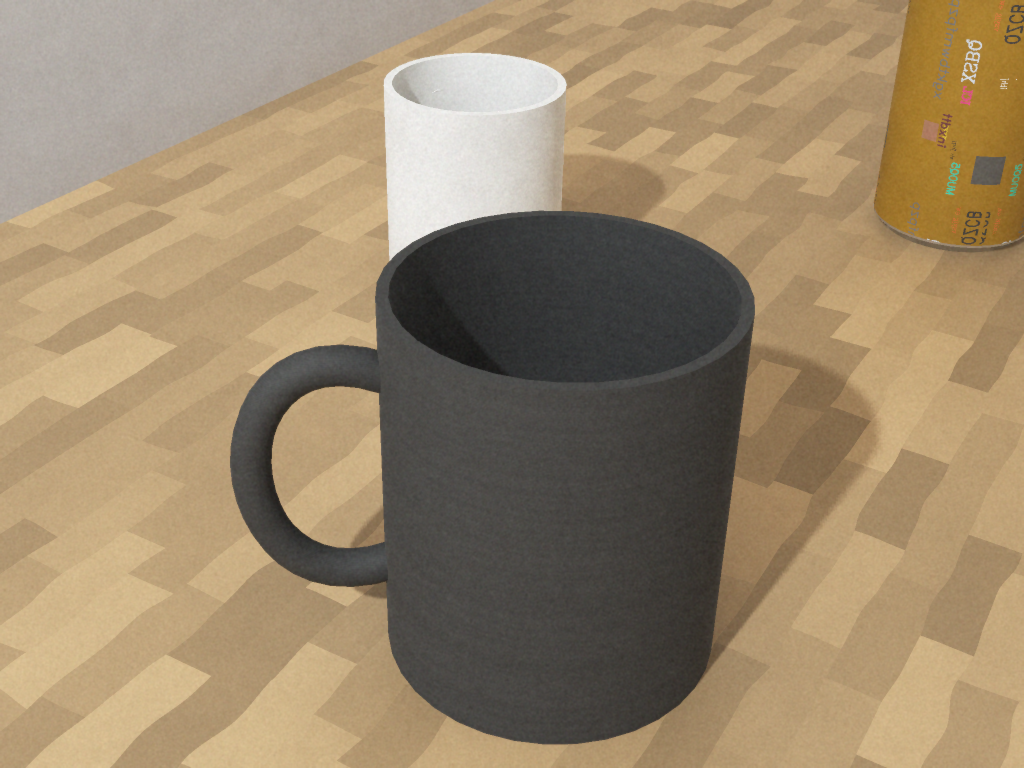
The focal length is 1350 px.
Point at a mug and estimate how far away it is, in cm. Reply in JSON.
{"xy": [535, 484], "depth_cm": 29.1}
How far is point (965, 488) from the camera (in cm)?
42.6
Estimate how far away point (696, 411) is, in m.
0.292
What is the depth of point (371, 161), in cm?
64.0
